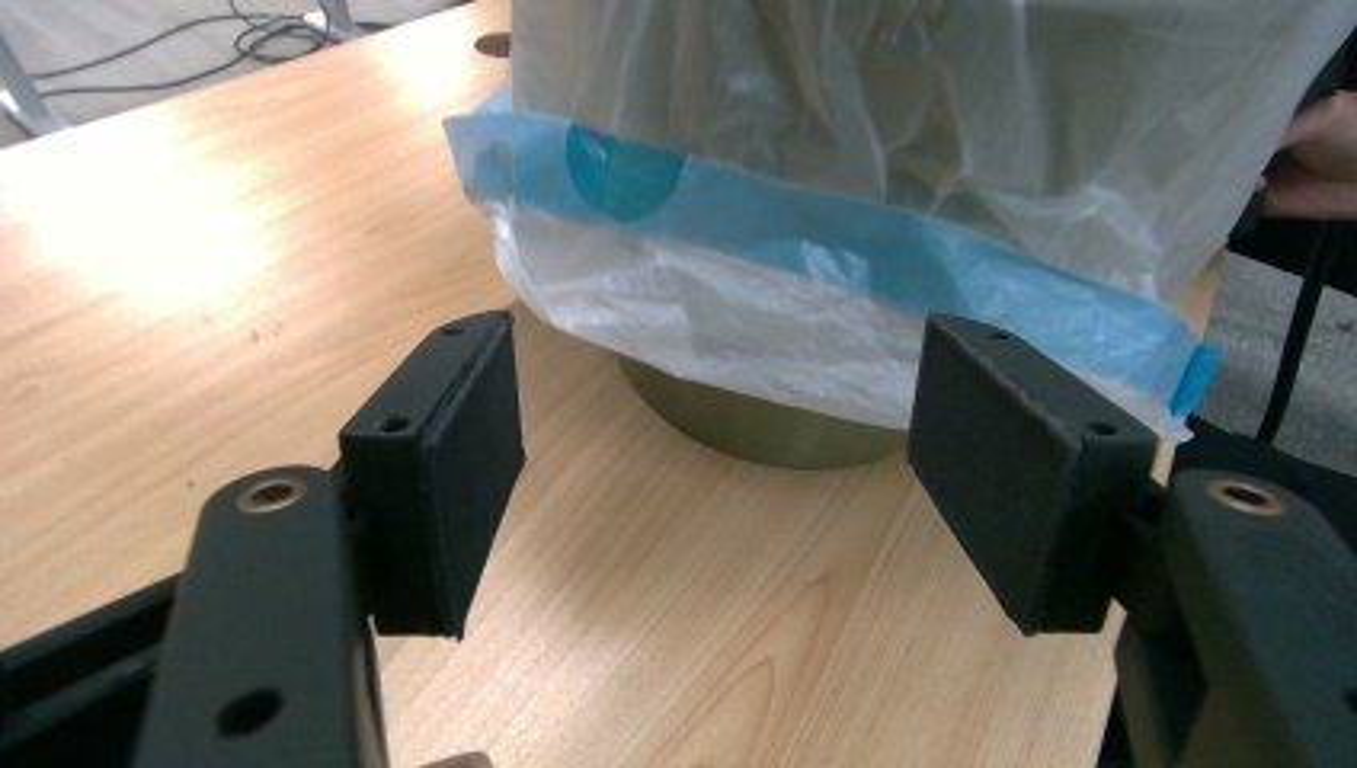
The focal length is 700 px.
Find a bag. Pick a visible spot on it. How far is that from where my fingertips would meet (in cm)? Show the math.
Where the fingertips would meet: pixel (708, 353), depth: about 10.8 cm
Bag: pixel (776, 174), depth: about 18.0 cm
Forward = object depth - fingertip depth = 18.0 - 10.8 = 7.2 cm
Right of the fingertips: about 2.1 cm
Down from the fingertips: about -5.0 cm
Distance = sqrt(forward^2 + right^2 + down^2) = sqrt(7.2^2 + 2.1^2 + (-5.0)^2) = 9.0 cm
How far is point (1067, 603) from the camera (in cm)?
8.1
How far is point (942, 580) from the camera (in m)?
0.257
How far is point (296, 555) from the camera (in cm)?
6.4
